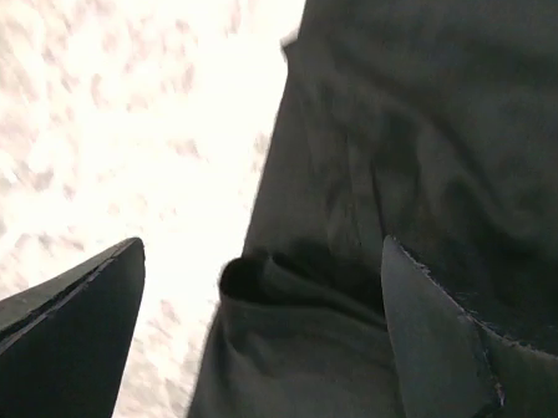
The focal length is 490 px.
Query: Verify: point column 400, row 408 has smaller depth from the camera than point column 483, row 83. Answer in JSON.
Result: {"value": false}
Query: What's the distance from my viewpoint to point column 354, row 292 (inches)? Answer in JSON.
Result: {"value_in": 7.8}
Query: Estimate the camera's range to point column 241, row 294. Use inches. Answer in JSON.
Result: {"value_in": 8.6}
Query: Depth estimate for point column 279, row 278, please. Use inches. Answer in JSON.
Result: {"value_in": 8.3}
Query: Range to point column 316, row 76 (inches)? Answer in JSON.
Result: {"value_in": 7.7}
